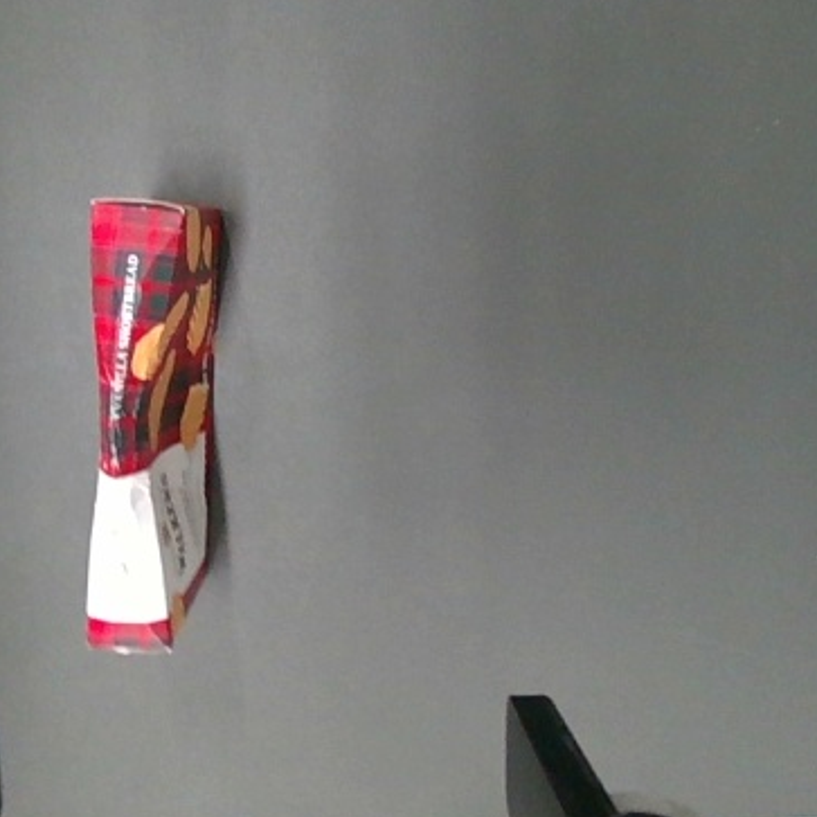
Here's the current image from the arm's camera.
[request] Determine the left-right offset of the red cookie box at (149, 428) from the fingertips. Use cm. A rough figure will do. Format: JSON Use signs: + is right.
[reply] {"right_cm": -6}
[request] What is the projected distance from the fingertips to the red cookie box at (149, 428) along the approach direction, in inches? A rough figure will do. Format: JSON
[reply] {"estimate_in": 10}
